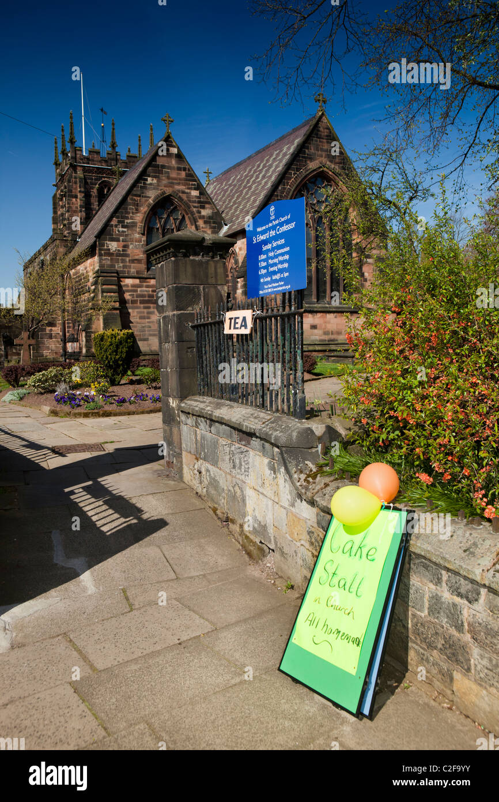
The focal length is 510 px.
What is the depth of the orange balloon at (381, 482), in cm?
323.6
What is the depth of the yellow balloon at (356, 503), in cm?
313.3
